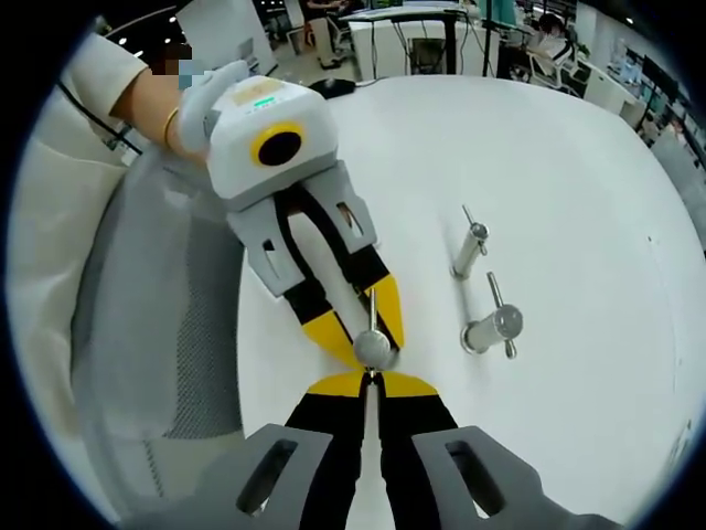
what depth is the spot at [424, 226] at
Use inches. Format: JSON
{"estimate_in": 8.4}

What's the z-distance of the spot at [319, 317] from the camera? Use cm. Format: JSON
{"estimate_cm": 12.9}

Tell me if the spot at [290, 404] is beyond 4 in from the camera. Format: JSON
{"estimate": true}

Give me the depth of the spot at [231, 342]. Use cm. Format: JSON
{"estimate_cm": 22.6}

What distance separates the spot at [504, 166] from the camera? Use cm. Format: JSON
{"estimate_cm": 23.1}

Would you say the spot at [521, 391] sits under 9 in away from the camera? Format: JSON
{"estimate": true}

